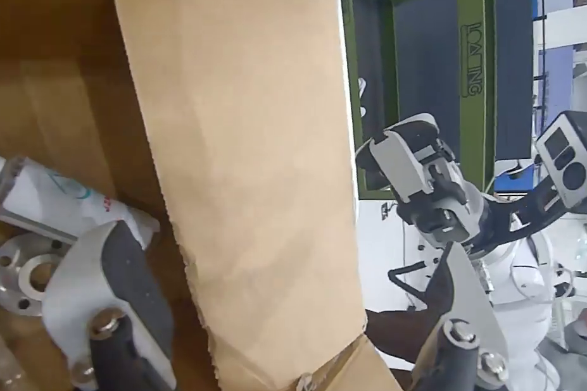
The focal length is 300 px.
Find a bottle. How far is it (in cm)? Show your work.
Position in the image: (18, 191)
Endpoints: (11, 223), (39, 164)
Apparent size = sqrt((39 - 11)^2 + (223 - 164)^2) = 65 px
True size: about 3.4 cm
Depth = focal length * true size / apparent size = 300 * 3.4 / 65 = 15.7 cm
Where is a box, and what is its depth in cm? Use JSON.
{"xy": [15, 61], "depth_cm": 16.9}
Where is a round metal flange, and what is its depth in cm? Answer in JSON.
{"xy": [21, 267], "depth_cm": 17.2}
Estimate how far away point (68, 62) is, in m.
0.187
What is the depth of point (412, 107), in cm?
112.2
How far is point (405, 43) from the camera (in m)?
1.072
